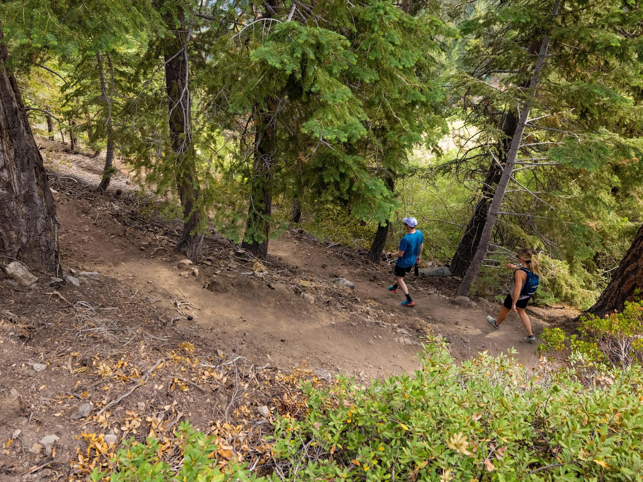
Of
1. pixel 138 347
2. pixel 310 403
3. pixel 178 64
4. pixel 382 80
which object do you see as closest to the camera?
pixel 310 403

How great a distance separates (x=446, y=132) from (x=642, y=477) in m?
4.90

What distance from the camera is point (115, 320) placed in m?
4.31

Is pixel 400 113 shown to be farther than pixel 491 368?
Yes

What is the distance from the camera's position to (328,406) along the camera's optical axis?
3255mm

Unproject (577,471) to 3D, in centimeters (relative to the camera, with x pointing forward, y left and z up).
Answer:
(245, -150, -136)

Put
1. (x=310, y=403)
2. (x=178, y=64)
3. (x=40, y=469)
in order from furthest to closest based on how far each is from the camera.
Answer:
(x=178, y=64) > (x=310, y=403) > (x=40, y=469)

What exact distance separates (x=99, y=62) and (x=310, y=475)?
653cm

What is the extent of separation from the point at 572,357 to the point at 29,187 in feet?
20.1

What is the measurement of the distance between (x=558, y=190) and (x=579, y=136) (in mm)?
2743

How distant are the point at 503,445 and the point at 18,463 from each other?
3173 mm

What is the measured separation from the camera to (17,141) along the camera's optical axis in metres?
3.92

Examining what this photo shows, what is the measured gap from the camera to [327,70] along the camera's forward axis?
4942mm

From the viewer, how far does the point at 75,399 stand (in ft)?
9.81

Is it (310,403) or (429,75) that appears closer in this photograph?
(310,403)

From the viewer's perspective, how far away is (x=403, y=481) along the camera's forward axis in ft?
8.04

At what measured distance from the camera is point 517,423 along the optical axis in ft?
8.43

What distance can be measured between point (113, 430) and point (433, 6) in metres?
9.97

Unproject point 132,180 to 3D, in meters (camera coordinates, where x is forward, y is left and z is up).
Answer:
(5.79, 2.96, 0.95)

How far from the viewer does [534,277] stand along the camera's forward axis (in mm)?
6874

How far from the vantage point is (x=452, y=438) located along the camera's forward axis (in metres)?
2.32

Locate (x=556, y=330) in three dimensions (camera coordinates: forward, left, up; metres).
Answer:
(5.60, -3.15, -1.22)

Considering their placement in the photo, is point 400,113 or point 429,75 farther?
point 429,75
